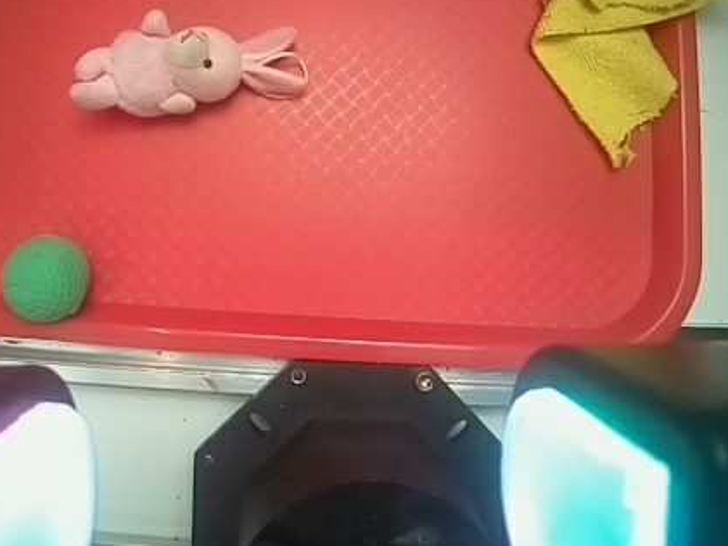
- Suppose the image is mirrored across its vertical midline. Is the green ball located at 45,279 then right or left of centre?
- Right
- Tracing a straight line with your finger from the pink bunny located at 182,69 toward the green ball located at 45,279, do you move right or left?
- Left
- Suppose I mirror this picture across its vertical axis. Would the pink bunny located at 182,69 then appear on the left or right?
- Right
